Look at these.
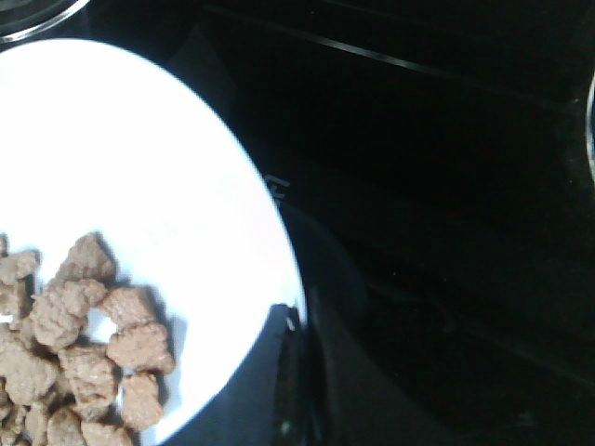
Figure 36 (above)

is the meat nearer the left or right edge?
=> left
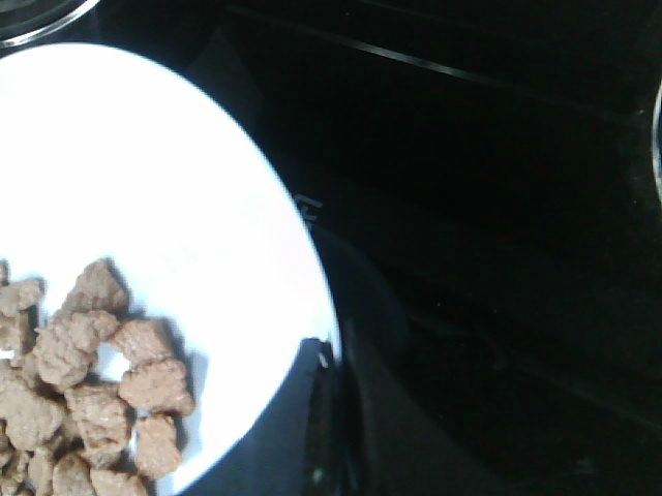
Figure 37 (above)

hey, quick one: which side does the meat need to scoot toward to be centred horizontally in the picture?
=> right
